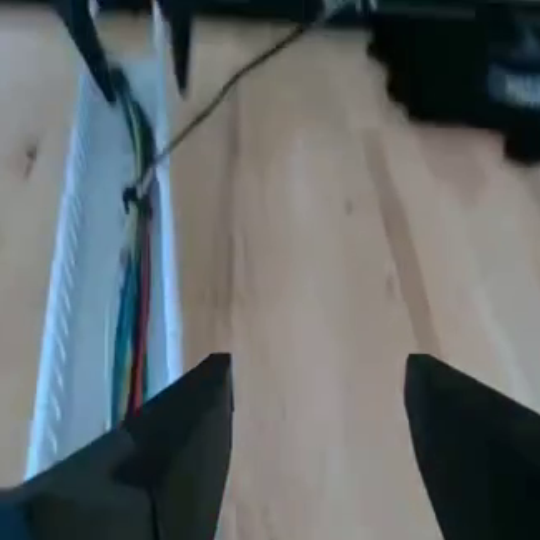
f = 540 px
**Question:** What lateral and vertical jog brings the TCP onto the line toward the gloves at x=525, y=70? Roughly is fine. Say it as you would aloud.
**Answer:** right twenty centimetres, up seven centimetres

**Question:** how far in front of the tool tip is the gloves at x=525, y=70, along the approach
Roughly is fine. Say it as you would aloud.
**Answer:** thirty-nine centimetres

